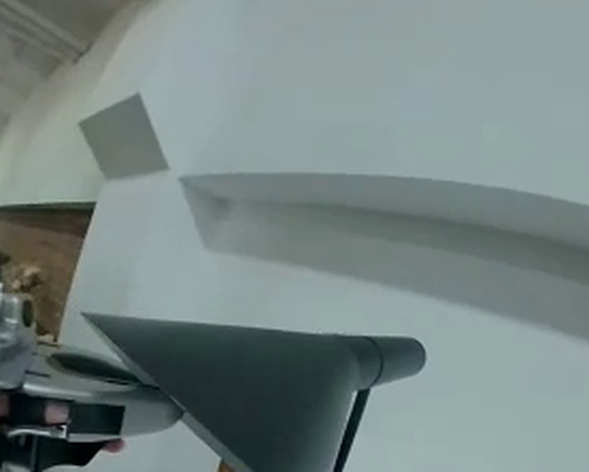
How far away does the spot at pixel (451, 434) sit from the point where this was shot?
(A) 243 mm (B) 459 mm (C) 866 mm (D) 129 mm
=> B
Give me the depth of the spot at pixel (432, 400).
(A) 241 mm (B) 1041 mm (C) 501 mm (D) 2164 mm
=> C
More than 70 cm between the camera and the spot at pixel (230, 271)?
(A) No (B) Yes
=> B
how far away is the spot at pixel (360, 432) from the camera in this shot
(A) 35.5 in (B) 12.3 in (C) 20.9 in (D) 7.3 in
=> C
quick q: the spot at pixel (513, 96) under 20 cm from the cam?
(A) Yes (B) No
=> B
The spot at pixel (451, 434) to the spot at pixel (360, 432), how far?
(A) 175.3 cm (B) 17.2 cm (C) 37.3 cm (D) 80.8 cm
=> B
